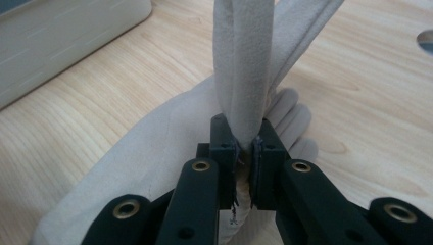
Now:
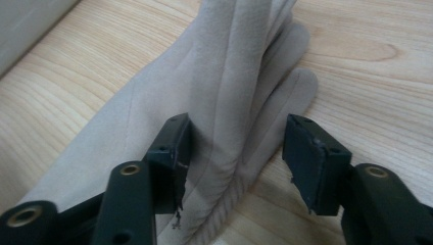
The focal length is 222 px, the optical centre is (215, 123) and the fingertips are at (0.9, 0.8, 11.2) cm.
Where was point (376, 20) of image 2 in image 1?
[336, 122]
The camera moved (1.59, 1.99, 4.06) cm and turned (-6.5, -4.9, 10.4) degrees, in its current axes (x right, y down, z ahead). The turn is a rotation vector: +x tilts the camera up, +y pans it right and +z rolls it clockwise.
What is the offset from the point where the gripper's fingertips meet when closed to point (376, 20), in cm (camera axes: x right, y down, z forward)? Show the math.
In image 1: (336, 122)
Lens distortion: small
Without the rotation = (336, 122) rotated by (6.5, 4.9, -10.4) degrees = (359, 71)
Disparity in y = 71 - 20 = 51 px
Pixels from centre = 71 - 123 = -52 px
Depth = (focal length * move down - pixels from centre * move ahead) / disparity = (222 * 1.99 - (-52) * 4.06) / 51 = (441.78 - (-211.12)) / 51 = 652.9 / 51 = 12.8 cm
Right of the camera = (x - centre x) * depth / focal length = (376 - 215) * 12.8 / 222 = 9.3 cm
Down from the camera = (y - centre y) * depth / focal length = (20 - 123) * 12.8 / 222 = -5.9 cm
From the fingertips = (right, down, depth) - fingertips = (9.3, -5.9, 12.8) - (0.9, 0.8, 11.2) = (8.4, -6.7, 1.6) cm
Is that point where the fingertips would close? no
